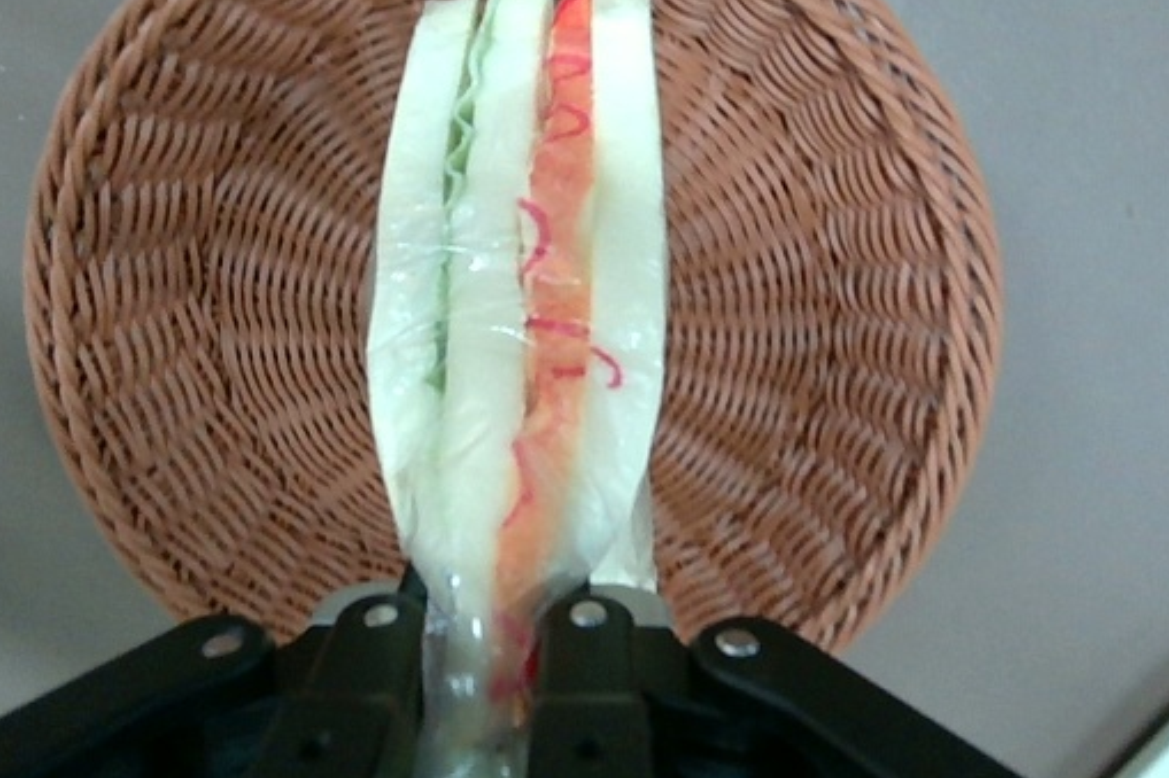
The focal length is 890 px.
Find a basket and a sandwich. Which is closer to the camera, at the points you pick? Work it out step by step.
Basket: at (182, 271), depth ≈ 30.3 cm
Sandwich: at (517, 363), depth ≈ 13.8 cm
Depths: 13.8 < 30.3
Answer: sandwich
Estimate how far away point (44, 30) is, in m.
0.30
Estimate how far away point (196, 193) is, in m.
0.29
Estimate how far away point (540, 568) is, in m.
0.13
